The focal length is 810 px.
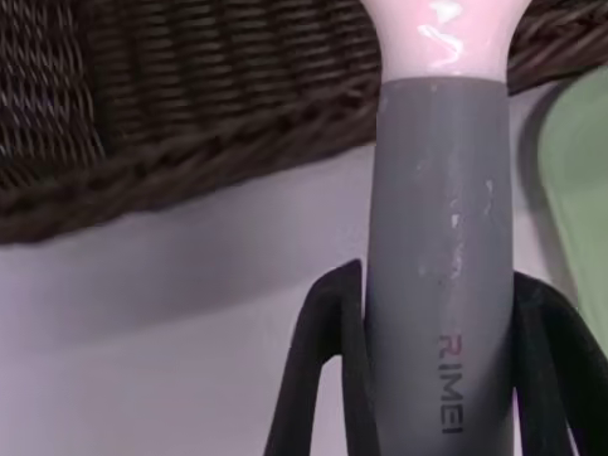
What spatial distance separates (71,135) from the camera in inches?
13.75

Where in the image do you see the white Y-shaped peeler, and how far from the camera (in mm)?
[441, 231], 99 mm

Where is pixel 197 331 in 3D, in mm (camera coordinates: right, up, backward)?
(-44, -43, -338)

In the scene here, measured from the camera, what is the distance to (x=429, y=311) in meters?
0.099

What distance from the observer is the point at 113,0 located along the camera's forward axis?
0.381m

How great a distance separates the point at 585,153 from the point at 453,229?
22.8 centimetres

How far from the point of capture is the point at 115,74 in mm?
370

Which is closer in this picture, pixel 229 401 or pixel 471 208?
pixel 471 208

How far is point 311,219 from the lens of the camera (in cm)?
33.7

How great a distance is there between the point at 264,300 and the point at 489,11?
0.793ft

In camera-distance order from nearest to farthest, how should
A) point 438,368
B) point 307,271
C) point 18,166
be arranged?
1. point 438,368
2. point 18,166
3. point 307,271

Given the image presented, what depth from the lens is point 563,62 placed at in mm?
220

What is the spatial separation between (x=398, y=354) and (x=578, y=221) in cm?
22.2

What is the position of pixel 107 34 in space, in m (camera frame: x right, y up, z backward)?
(-0.085, 0.083, -0.376)

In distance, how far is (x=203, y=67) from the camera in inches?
14.12

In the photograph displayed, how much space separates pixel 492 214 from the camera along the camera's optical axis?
0.329 ft

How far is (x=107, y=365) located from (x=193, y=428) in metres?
0.048

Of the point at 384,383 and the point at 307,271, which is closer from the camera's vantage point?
the point at 384,383
